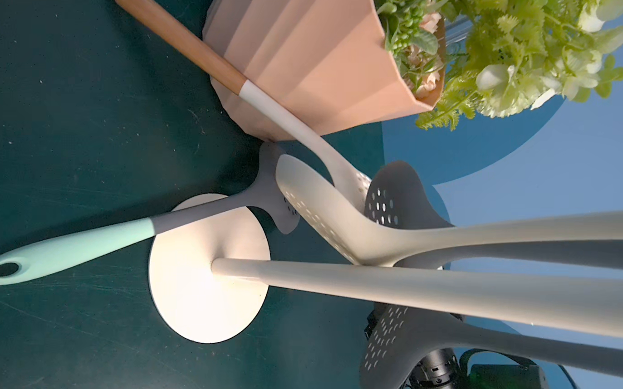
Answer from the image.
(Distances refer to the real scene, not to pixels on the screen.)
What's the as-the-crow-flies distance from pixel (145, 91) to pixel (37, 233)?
Around 5.5 in

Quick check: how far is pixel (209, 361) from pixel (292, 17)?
Around 11.3 in

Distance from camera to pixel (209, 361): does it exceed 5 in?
Yes

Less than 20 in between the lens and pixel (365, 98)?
Yes

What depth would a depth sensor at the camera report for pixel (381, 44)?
Around 8.7 in

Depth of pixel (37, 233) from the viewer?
Around 7.3 in

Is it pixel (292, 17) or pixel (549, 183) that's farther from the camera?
Pixel (549, 183)

